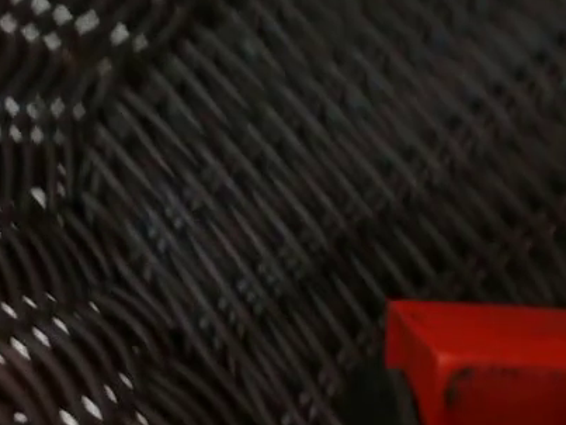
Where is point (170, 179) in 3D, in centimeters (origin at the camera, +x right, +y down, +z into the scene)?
(-2.4, -0.7, 18.2)

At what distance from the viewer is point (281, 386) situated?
0.176 metres

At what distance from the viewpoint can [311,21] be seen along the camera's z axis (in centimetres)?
18.2

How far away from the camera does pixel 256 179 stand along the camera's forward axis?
0.180 meters

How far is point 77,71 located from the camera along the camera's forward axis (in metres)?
0.178

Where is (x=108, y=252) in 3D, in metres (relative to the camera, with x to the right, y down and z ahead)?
(-0.037, 0.008, 0.181)

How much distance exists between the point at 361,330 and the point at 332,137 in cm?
4.0

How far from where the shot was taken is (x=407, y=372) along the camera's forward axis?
11.2cm

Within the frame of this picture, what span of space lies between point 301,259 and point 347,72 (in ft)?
0.133

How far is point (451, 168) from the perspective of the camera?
17.7 cm

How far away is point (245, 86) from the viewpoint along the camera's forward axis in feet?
0.597

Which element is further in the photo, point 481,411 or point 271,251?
point 271,251

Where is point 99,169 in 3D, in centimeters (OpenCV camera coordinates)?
(-3.9, -0.9, 18.2)

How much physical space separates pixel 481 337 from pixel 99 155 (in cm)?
10.3

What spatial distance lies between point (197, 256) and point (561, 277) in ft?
0.243

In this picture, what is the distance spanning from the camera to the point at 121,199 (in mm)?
181

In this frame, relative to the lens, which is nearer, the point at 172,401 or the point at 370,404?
the point at 370,404

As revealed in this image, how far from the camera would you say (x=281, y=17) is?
0.182 m

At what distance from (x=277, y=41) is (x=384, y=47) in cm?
2.3

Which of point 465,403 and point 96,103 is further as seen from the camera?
point 96,103

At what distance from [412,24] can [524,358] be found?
101 mm
